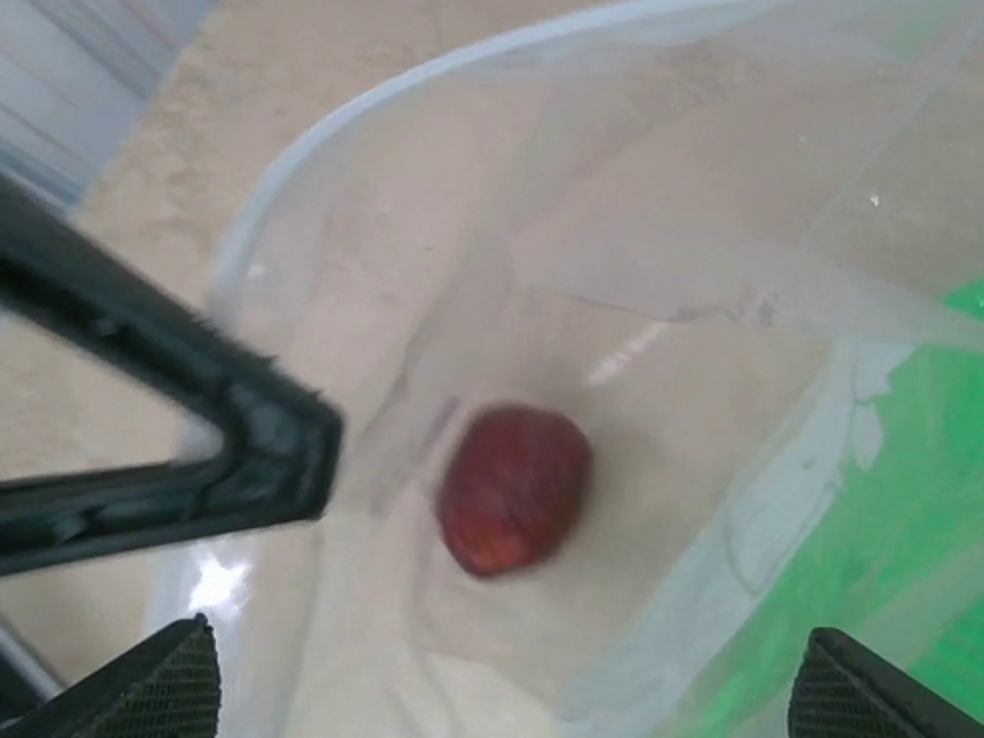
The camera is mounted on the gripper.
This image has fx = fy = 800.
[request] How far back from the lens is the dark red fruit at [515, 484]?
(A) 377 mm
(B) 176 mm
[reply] (A)
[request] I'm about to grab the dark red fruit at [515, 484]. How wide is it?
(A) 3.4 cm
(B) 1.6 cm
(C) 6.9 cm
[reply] (C)
